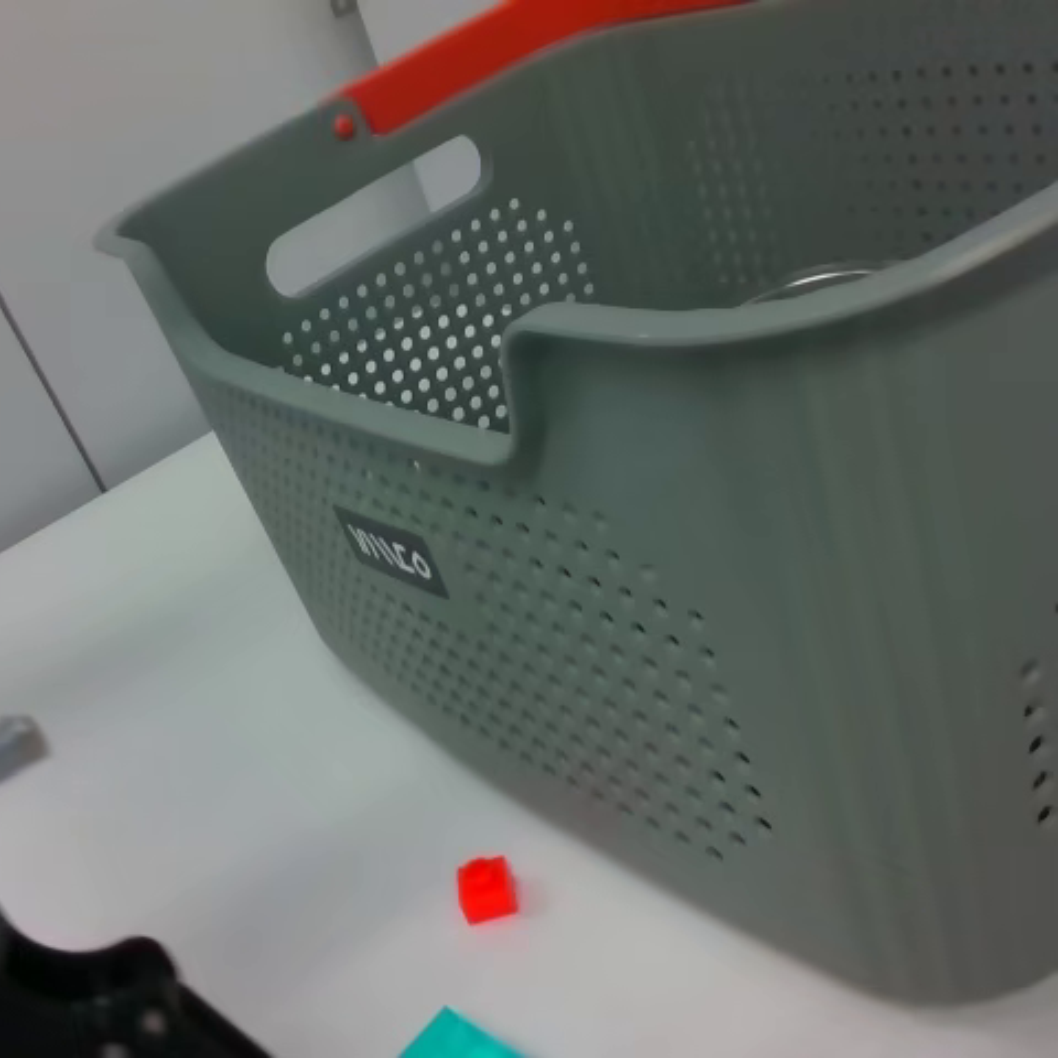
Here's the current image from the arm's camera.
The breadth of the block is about 1.8 centimetres.
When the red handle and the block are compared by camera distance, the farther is the red handle.
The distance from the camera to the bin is 26.7 centimetres.
